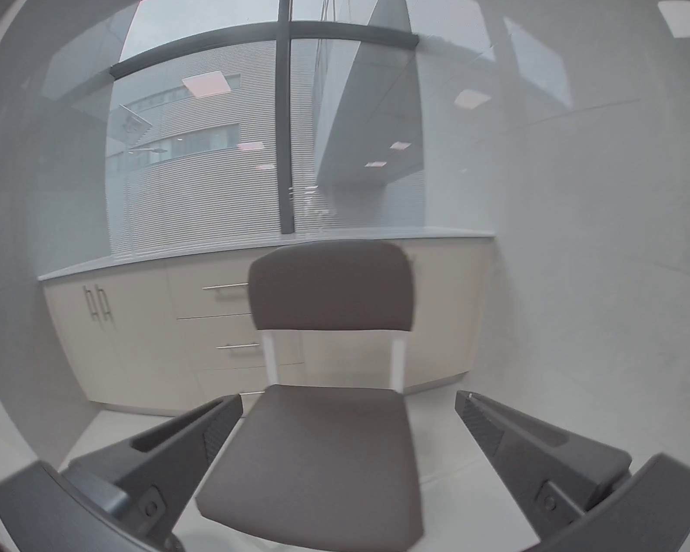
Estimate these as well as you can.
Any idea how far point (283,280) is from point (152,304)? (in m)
0.585

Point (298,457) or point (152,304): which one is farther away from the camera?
point (152,304)

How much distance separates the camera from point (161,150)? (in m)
0.902

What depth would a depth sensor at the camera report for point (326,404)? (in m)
0.478

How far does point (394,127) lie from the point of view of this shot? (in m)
1.124

